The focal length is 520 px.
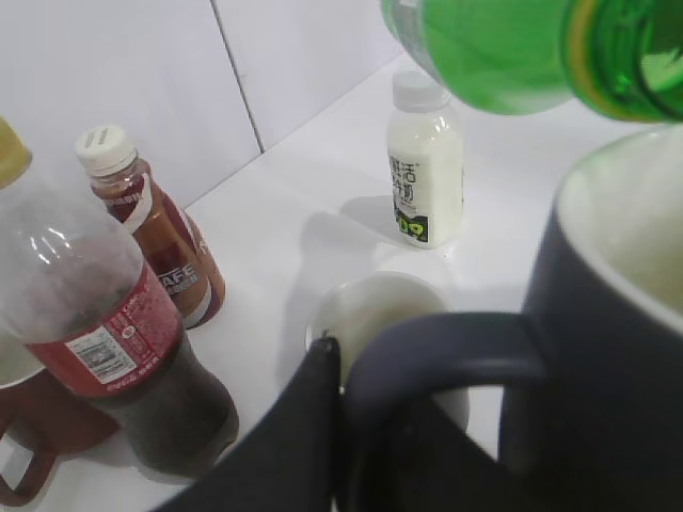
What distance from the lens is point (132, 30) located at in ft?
1.38

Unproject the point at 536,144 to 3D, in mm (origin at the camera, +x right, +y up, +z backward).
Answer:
(184, 89, -500)

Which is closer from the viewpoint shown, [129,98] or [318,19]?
[129,98]

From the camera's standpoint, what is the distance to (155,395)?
0.26 m

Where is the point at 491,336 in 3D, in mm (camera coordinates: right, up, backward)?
(22, -14, -77)

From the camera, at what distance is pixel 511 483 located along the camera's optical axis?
0.220 ft

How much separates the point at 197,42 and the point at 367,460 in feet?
1.50

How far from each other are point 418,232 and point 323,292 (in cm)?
9.0

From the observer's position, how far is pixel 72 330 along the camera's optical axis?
8.48 inches

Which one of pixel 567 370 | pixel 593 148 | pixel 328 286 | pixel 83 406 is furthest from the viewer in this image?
pixel 593 148

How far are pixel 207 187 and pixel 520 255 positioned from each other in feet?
1.02

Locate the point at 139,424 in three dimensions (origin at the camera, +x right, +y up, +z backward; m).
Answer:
(-0.104, -0.095, -0.271)

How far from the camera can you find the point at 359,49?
61.9 cm

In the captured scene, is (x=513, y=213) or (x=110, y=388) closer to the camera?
(x=110, y=388)

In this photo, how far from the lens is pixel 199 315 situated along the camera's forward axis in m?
0.40

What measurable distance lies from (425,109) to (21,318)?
260 mm

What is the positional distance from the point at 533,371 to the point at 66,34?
42.1cm

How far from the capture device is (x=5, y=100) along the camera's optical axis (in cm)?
37.3

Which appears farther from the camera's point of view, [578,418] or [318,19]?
[318,19]

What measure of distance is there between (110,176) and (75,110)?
0.13 meters

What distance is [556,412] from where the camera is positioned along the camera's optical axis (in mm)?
76

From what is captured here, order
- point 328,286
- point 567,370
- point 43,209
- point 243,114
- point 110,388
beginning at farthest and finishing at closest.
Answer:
point 243,114
point 328,286
point 110,388
point 43,209
point 567,370

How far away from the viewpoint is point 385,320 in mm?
328
